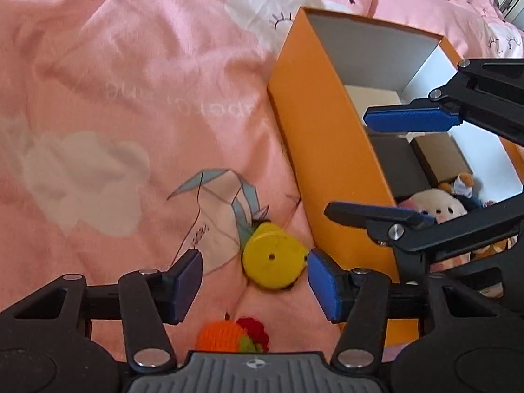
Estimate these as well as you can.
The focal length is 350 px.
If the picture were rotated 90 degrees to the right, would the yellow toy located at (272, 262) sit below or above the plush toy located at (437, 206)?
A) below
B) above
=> B)
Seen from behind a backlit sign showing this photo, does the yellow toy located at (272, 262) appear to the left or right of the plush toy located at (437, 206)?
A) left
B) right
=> B)
